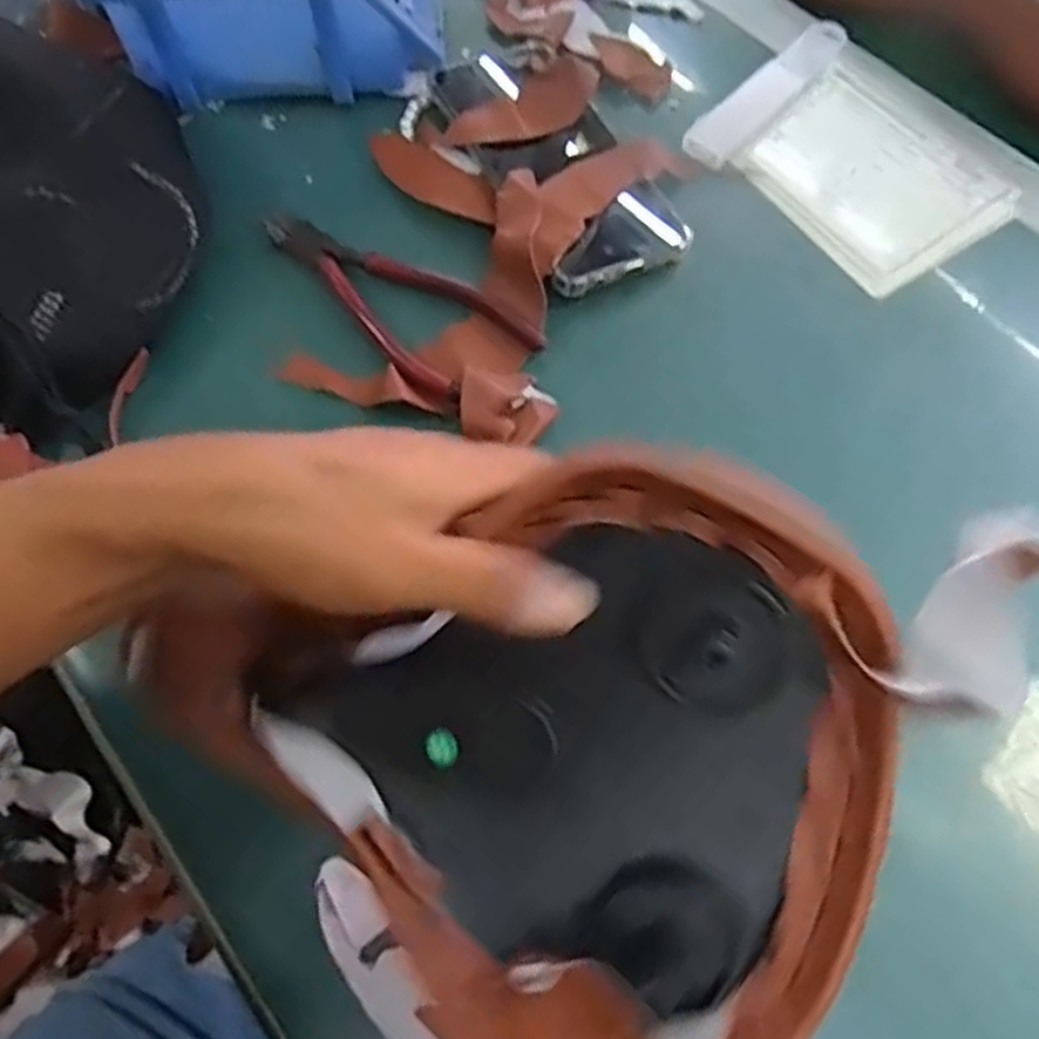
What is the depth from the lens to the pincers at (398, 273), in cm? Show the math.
Edge pixels: (264, 223), (543, 346)
Real size across the view ≈ 15.3 cm
Apparent size = √((543 - 264)² + (346 - 223)²) = 305 px
Focal length ≈ 850 px
Depth = focal length · real size / apparent size = 850 · 15.3 / 305 = 42.6 cm
